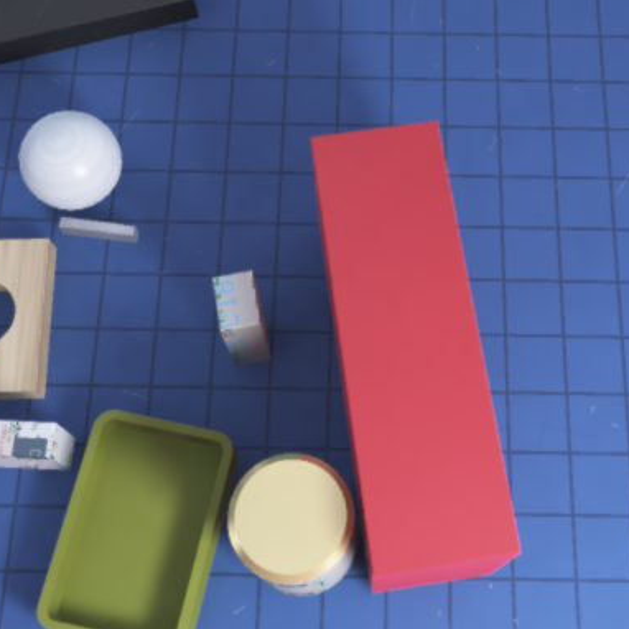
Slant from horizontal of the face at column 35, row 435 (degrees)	0
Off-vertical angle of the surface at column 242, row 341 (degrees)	0
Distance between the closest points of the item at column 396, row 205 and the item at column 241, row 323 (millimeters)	44
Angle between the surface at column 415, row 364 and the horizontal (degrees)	0
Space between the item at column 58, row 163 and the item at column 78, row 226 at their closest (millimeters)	6
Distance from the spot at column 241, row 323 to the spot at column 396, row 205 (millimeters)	121
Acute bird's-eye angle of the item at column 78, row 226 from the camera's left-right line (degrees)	9
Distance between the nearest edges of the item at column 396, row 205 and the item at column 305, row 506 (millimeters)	4
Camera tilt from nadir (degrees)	18
